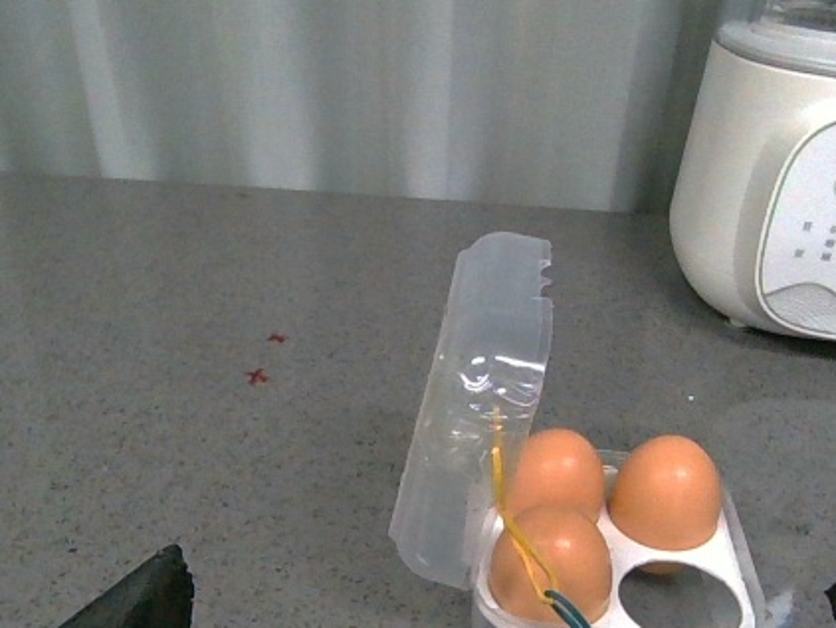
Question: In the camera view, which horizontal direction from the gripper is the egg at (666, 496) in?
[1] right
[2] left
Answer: 1

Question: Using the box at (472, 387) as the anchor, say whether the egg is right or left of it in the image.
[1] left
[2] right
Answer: 2

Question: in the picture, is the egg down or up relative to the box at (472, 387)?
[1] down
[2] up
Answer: 1

